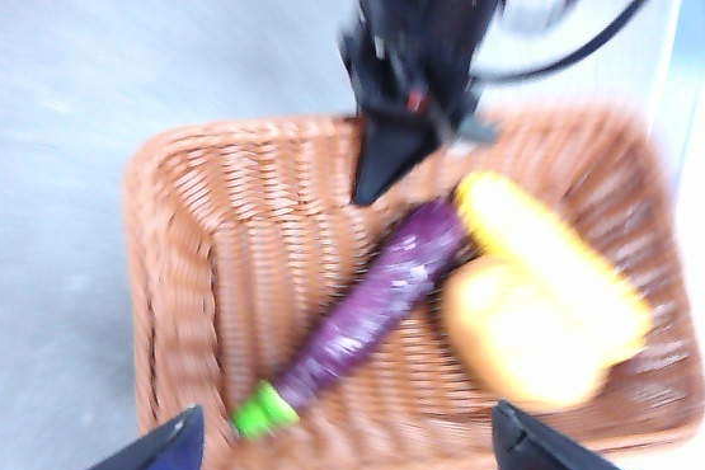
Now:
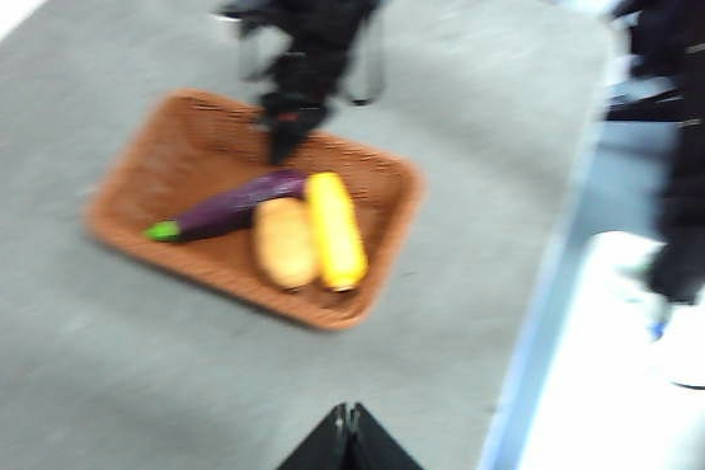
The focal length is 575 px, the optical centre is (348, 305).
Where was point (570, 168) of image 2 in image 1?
out of view
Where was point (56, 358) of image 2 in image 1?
[64, 327]
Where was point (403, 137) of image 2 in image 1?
out of view
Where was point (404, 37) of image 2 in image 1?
out of view
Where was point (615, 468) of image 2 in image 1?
out of view
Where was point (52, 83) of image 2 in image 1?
out of view
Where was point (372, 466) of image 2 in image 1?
on the gripper
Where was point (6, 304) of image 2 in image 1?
out of view
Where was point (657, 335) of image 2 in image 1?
out of view
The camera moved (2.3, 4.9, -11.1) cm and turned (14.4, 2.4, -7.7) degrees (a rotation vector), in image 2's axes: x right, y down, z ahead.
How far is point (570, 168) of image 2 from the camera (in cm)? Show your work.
Match in image 1: out of view, so can't triangulate
Estimated depth ≈ 66.9 cm
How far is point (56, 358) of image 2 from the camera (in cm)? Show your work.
Match in image 1: (64, 327)
Lens distortion: small
With the camera's turn undone = (64, 327) rotated by (-14.4, -2.4, 7.7) degrees = (12, 435)
Parallax in y = 435 - 358 = 77 px
Pixels from centre = 435 - 305 = 130 px
Depth = (focal length * move down - pixels from centre * move ahead) / parallax = (575 * 4.9 - 130 * (-11.1)) / 77 = (2817.5 - (-1443)) / 77 = 4260.5 / 77 = 55.3 cm
